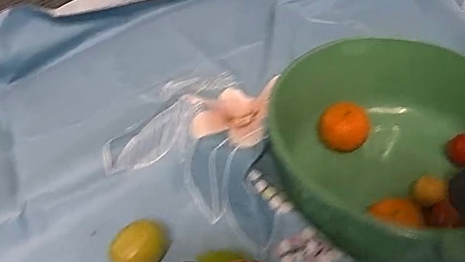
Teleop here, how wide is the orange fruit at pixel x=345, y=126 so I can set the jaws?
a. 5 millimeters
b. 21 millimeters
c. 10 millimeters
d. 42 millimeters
d
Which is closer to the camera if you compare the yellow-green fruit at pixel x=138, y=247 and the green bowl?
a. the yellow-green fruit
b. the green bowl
a
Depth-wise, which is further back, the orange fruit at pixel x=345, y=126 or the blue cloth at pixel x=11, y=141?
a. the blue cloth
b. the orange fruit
a
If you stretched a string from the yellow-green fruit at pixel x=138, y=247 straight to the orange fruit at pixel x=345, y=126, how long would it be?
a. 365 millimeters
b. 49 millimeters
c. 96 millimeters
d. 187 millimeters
d
